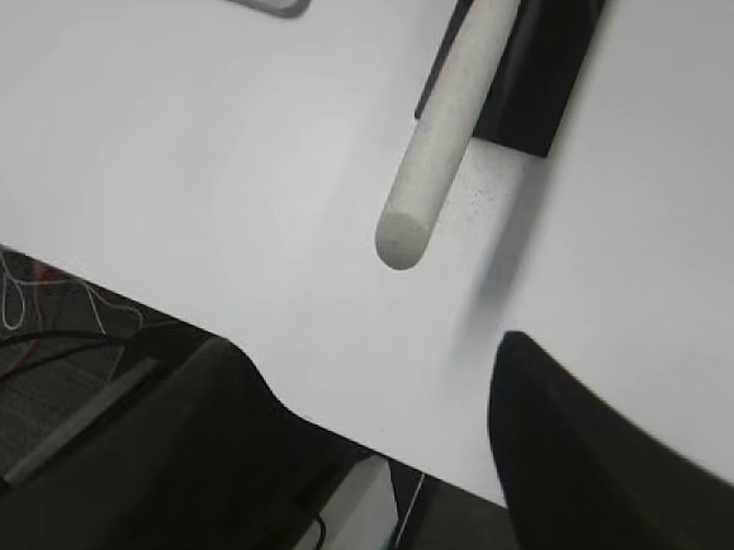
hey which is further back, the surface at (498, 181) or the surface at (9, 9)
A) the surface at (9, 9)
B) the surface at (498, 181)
A) the surface at (9, 9)
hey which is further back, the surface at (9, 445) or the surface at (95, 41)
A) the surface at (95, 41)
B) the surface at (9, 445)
B) the surface at (9, 445)
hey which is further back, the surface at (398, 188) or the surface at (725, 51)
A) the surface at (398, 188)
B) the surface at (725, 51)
B) the surface at (725, 51)
